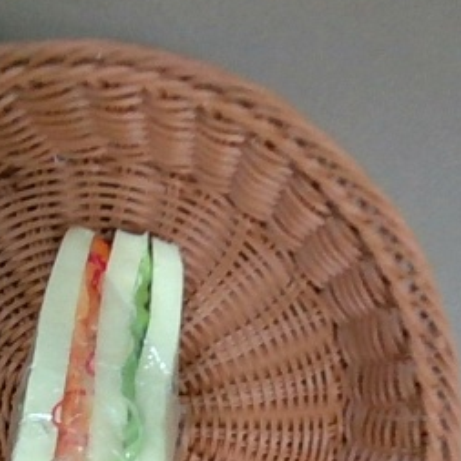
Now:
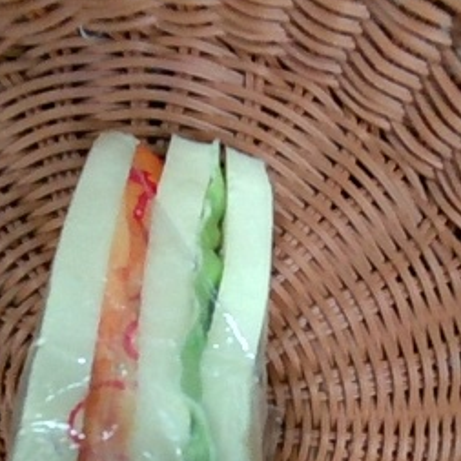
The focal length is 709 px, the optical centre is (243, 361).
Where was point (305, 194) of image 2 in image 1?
[209, 264]
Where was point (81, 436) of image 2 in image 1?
[59, 421]
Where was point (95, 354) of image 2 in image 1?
[67, 373]
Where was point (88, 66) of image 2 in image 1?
[59, 181]
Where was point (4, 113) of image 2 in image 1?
[1, 213]
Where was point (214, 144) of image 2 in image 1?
[144, 235]
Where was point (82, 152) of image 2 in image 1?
[56, 239]
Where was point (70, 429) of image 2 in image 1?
[53, 417]
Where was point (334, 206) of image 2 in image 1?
[229, 273]
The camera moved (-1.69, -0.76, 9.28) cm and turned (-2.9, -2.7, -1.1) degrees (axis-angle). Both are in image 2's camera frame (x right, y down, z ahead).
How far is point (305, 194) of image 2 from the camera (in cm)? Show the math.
Same point in image 1: (209, 264)
Lens distortion: small
Without the rotation = (209, 264) rotated by (2.9, 2.7, 1.1) degrees = (245, 227)
Disparity in x = 245 − 305 = -60 px
Pixels from centre = 245 − 243 = 2 px
Depth = (focal length × move right − pixels from centre × move ahead) ÷ disparity = (709 × (-1.69) − 2 × 9.28) ÷ (-60) = (-1198.21 − 18.56) ÷ (-60) = -1216.77 ÷ (-60) = 20.3 cm
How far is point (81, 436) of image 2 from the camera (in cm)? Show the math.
Same point in image 1: (59, 421)
Lens distortion: small
Without the rotation = (59, 421) rotated by (2.9, 2.7, 1.1) degrees = (94, 381)
Disparity in y = 381 − 436 = -55 px
Pixels from centre = 381 − 361 = 20 px
Depth = (focal length × move down − pixels from centre × move ahead) ÷ disparity = (709 × (-0.76) − 20 × 9.28) ÷ (-55) = (-538.84 − 185.6) ÷ (-55) = -724.44 ÷ (-55) = 13.2 cm
